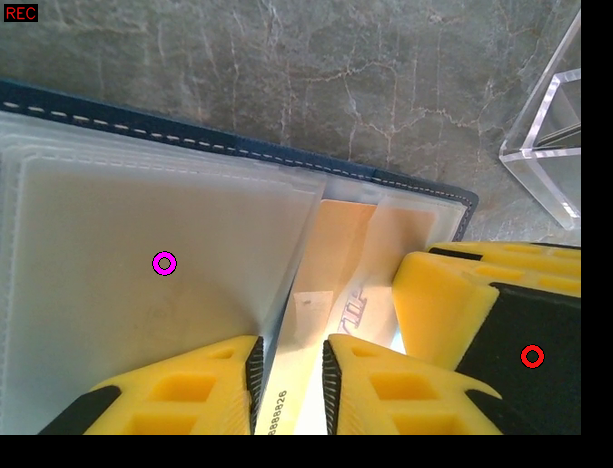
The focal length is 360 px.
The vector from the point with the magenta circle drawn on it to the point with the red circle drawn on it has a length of 7.5 cm.
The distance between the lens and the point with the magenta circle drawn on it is 6.8 cm.
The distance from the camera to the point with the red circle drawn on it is 7.0 cm.
